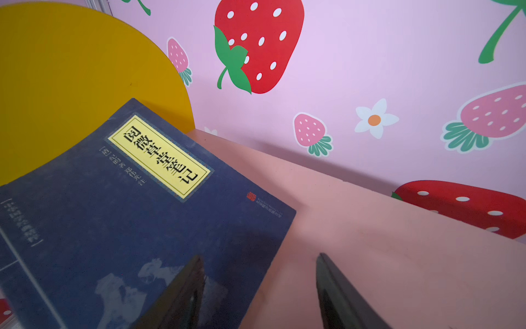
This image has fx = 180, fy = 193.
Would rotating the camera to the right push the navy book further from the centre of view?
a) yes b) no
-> a
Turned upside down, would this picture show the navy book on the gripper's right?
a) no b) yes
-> b
